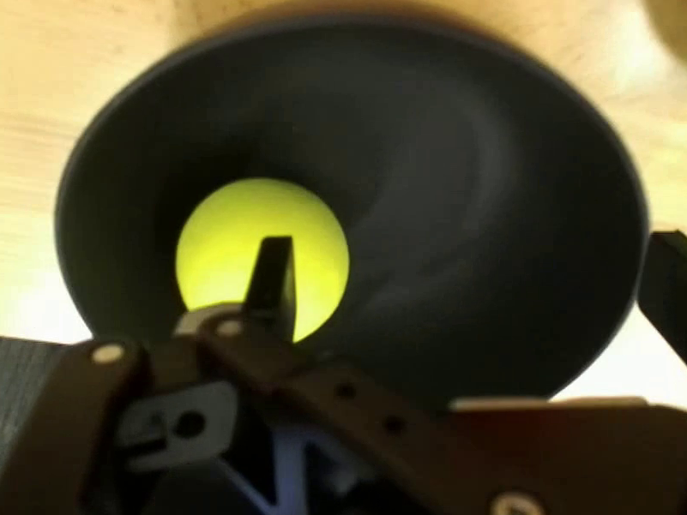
Q: Does the spot at pixel (333, 455) appear deeper in the image than the spot at pixel (628, 142)?
A: No
Q: Does the spot at pixel (62, 407) appear deeper in the image than the black bowl at (425, 145)?
A: No
Q: Does the yellow ball at (212, 229) appear deeper in the image than the spot at pixel (615, 422)?
A: Yes
Q: Is distance camera to the spot at pixel (208, 349) smaller than 200 mm?
A: Yes
Q: Is the spot at pixel (280, 404) out past 50 mm from the camera?
A: Yes
